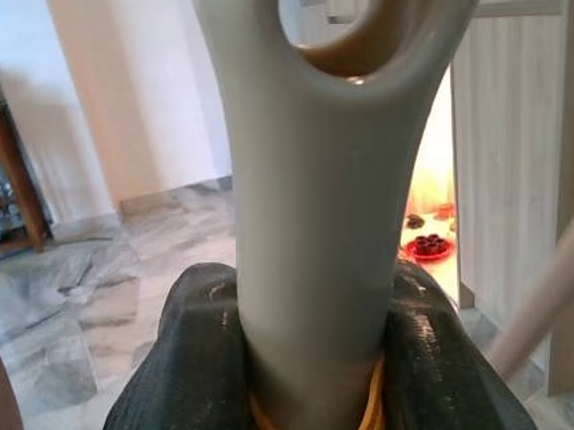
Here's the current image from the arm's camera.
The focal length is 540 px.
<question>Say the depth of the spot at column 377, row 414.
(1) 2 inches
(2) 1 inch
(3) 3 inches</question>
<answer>3</answer>
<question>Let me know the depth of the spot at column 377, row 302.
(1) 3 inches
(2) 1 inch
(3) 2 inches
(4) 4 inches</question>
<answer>1</answer>
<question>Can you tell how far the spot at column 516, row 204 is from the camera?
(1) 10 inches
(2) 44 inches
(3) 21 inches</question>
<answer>2</answer>
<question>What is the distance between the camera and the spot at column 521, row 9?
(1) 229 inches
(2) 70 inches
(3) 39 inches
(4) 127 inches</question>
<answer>3</answer>
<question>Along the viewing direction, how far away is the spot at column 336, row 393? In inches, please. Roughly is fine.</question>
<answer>3 inches.</answer>
